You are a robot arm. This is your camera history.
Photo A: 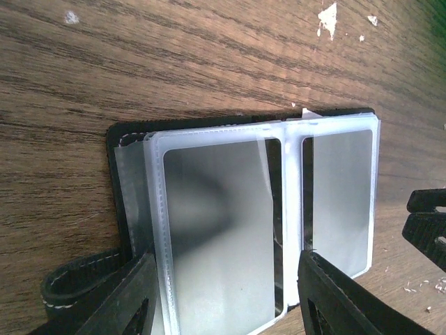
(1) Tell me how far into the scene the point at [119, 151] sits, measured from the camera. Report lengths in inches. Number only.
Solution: 3.5
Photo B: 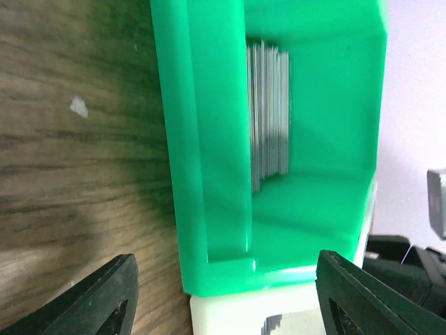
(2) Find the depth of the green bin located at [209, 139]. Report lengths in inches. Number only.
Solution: 3.2
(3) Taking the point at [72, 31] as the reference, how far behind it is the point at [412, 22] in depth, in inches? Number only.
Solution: 16.9
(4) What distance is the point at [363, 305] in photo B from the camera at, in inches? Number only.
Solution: 2.5
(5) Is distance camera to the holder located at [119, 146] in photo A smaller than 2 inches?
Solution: no
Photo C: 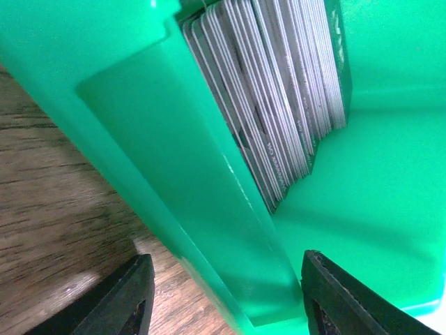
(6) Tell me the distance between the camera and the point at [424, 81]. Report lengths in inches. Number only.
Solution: 6.3
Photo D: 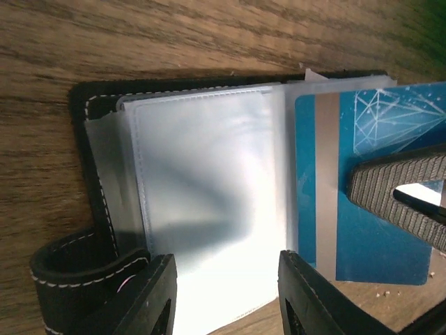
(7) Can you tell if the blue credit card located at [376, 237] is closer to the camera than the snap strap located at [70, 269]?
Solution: no
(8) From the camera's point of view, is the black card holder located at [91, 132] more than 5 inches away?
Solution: no
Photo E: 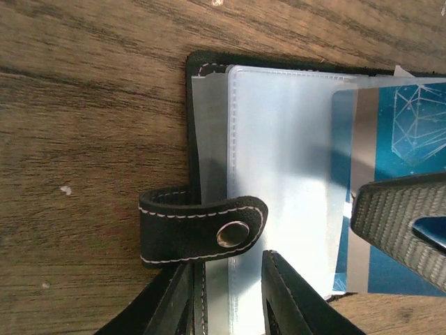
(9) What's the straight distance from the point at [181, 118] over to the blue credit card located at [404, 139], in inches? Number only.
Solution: 3.1
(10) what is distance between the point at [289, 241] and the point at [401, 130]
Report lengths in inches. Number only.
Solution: 2.3
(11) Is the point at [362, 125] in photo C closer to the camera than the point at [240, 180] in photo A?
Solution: no
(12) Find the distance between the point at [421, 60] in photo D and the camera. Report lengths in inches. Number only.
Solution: 6.9
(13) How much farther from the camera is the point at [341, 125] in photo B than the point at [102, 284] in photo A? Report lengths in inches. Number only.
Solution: 5.3
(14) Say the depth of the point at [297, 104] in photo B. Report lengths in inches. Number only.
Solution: 8.3
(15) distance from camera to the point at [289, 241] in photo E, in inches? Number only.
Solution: 4.2
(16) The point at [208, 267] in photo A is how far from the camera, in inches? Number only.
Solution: 4.1
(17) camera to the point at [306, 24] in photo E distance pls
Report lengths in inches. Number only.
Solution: 3.9
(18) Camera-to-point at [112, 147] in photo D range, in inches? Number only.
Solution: 3.2
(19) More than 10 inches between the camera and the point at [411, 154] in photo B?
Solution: yes
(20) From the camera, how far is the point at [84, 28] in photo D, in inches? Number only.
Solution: 2.9
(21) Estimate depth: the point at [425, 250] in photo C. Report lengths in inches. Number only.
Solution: 3.7
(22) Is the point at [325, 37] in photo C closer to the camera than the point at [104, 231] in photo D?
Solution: no
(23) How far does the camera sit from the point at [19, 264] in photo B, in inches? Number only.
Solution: 3.1
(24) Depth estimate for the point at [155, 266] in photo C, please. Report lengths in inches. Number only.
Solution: 4.0
